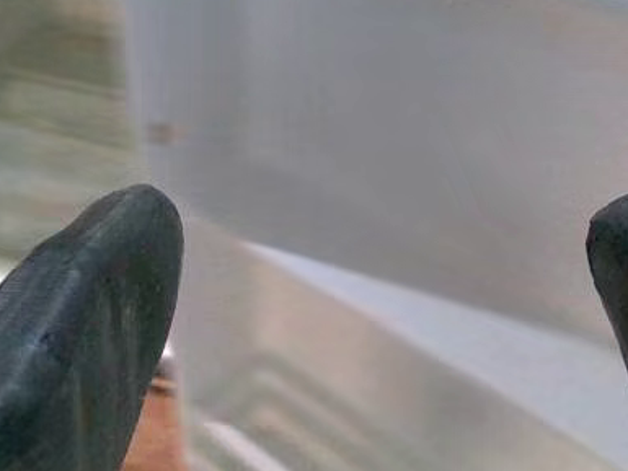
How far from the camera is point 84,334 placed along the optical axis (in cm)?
6.8

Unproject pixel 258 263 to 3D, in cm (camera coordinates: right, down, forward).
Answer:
(-3.2, 1.6, 38.8)

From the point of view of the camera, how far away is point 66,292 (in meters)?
0.069

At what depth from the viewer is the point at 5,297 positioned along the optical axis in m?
0.069

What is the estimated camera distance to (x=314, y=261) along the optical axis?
363mm

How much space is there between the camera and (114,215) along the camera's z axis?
8.7cm

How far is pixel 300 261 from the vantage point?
1.209ft

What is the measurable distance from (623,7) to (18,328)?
17.6 cm

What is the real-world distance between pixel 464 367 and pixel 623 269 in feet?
0.851

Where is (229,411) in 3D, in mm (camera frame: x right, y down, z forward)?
(-64, 132, 514)

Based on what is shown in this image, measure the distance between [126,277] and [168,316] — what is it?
0.070 feet

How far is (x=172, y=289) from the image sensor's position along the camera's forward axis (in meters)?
0.102

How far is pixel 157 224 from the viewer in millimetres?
94

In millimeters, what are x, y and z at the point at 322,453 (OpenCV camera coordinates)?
(6, 155, 483)

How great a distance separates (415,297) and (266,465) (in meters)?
0.254

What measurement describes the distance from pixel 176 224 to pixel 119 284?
1.03 inches

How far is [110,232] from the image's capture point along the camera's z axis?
0.269 feet
